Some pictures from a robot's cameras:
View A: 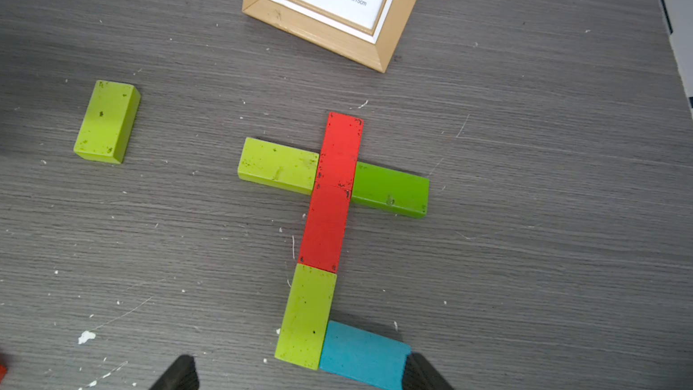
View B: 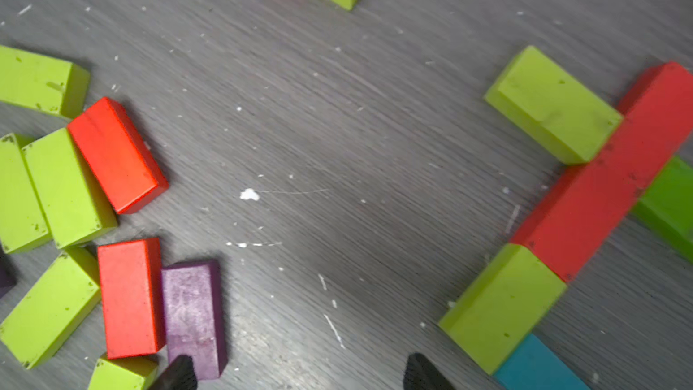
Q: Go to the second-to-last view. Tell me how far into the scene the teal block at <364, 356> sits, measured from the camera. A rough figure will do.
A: 20 cm.
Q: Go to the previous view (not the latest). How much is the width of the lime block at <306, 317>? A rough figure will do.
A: 3 cm.
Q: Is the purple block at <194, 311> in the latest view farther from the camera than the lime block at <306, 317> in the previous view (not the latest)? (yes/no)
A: No.
